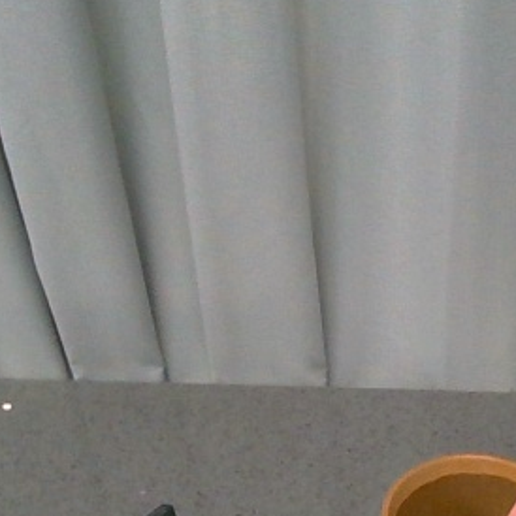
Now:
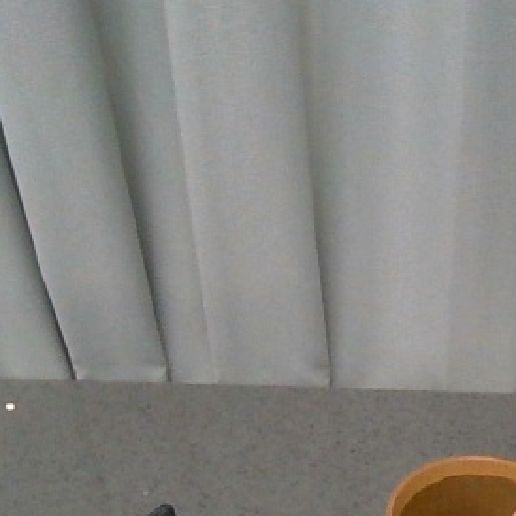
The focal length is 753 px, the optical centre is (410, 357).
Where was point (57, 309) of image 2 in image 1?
[54, 309]
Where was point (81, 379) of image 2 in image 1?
[78, 379]
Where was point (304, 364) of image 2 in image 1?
[301, 363]
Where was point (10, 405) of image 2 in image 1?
[7, 406]
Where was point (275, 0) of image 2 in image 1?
[272, 0]
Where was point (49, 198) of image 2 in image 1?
[46, 198]
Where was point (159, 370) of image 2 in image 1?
[156, 369]
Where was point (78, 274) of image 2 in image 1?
[75, 273]
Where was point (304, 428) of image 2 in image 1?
[301, 427]
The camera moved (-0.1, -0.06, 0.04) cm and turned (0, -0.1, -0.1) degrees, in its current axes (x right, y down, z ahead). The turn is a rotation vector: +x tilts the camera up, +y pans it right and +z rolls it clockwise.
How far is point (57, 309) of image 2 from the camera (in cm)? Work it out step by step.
In image 1: (54, 309)
Lens distortion: small
With the camera's turn undone = (54, 309) rotated by (0, 0.1, 0.1) degrees = (56, 308)
Parallax in x = 56 - 57 = -1 px, too small to triangulate
Depth: about 59.9 cm
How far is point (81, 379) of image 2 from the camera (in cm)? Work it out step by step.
In image 1: (78, 379)
Lens distortion: small
With the camera's turn undone = (78, 379) rotated by (0, 0.1, 0.1) degrees = (80, 378)
Parallax in x = 80 - 81 = -1 px, too small to triangulate
Depth: about 63.7 cm
